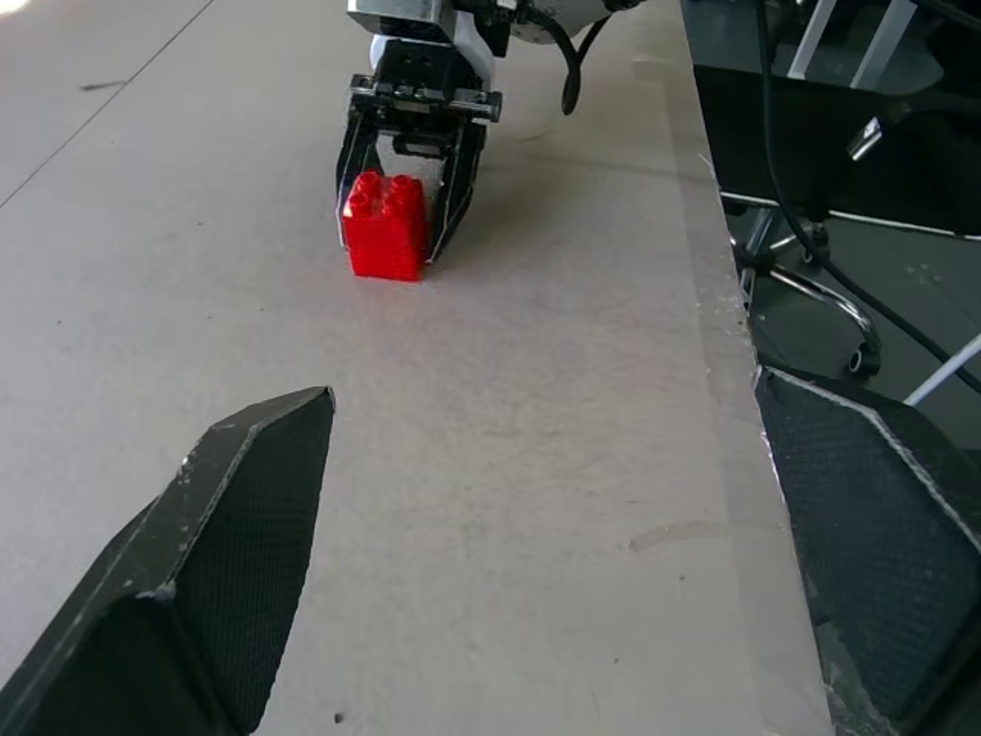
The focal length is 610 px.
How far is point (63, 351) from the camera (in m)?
0.263
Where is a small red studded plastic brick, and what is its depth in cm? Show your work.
Location: (383, 207)
Edge pixels: (378, 276), (389, 179)
Size in the image = √((389 − 378)² + (276 − 179)²) = 98 px
Physical size ≈ 4.5 cm
Depth = focal length × physical size / size in the image = 610 × 4.5 / 98 = 28.0 cm
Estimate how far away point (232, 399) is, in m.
0.248
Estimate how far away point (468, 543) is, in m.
0.208
